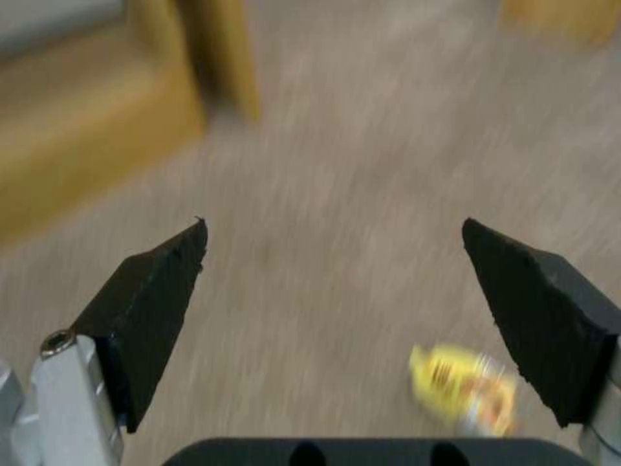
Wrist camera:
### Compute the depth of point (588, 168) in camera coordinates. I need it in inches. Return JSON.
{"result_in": 21.4}

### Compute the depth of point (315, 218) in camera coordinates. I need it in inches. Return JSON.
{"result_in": 20.1}

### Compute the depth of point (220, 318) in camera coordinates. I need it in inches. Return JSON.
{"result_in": 16.6}

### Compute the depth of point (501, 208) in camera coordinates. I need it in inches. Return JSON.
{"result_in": 19.8}

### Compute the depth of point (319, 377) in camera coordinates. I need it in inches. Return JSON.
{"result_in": 14.7}

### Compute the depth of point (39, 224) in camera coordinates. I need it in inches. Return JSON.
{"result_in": 20.7}

